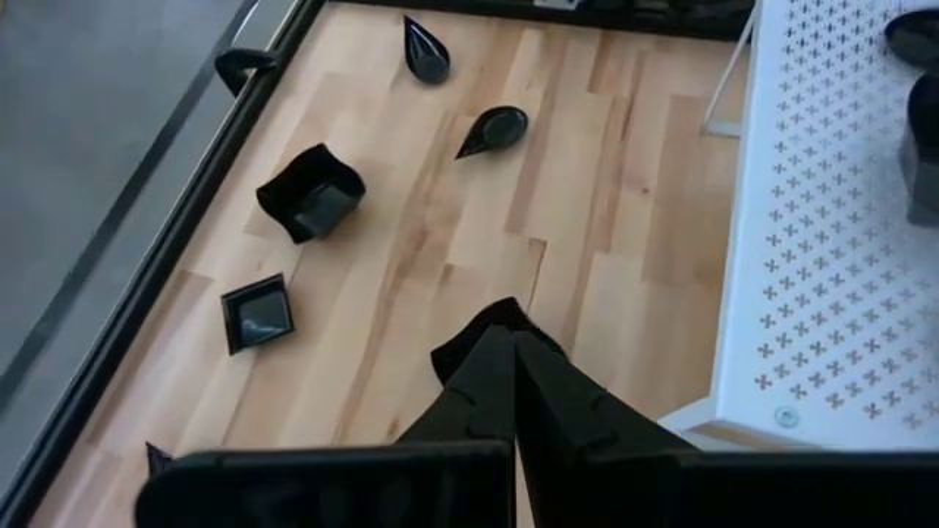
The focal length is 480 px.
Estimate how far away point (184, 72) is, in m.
1.848
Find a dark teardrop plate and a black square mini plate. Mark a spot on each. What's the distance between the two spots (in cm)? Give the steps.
Dark teardrop plate: at (426, 50), depth ≈ 53.8 cm
Black square mini plate: at (256, 307), depth ≈ 44.3 cm
Difference in the image plane ≈ 32.1 cm
Depth difference = 53.8 - 44.3 = 9.5 cm
Distance = √(difference in the image plane² + depth difference²) = √(32.1² + 9.5²) = 33.5 cm
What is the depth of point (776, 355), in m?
0.236
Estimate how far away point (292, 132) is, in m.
0.533
